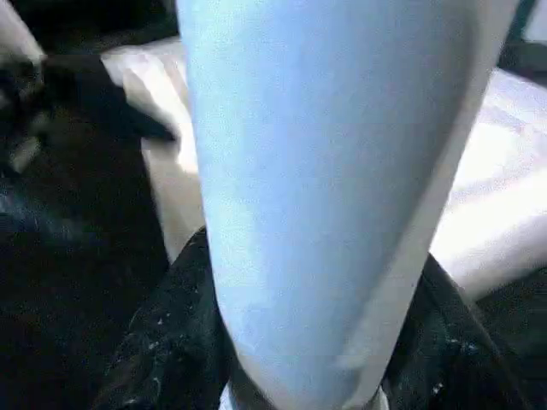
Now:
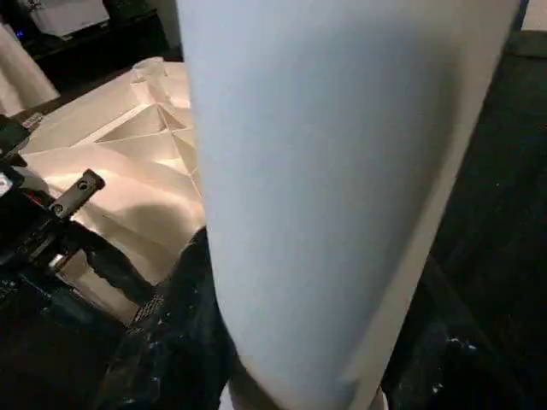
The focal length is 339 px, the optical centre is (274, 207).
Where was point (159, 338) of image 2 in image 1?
on the gripper
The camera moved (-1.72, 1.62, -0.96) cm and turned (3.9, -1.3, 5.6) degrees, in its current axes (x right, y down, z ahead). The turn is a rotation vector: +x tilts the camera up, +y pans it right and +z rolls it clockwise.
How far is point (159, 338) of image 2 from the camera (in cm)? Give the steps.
In image 1: it moves with the camera, so can't triangulate
Estimated depth ≈ 5.8 cm
